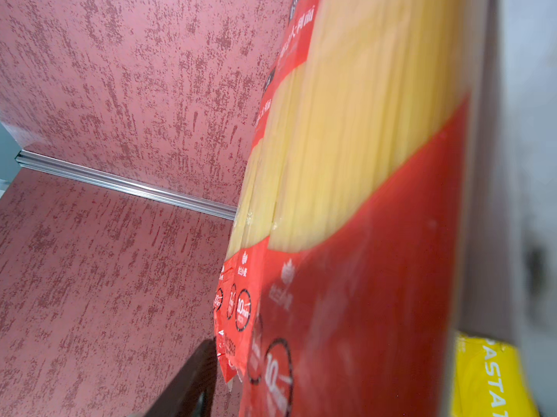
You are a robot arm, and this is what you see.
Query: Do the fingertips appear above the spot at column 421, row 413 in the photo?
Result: Yes.
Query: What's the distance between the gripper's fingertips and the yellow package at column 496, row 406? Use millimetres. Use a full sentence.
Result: The yellow package at column 496, row 406 lies roughly 363 mm from the fingertips.
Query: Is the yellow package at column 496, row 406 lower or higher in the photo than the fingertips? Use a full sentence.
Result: The yellow package at column 496, row 406 is lower in the photo.
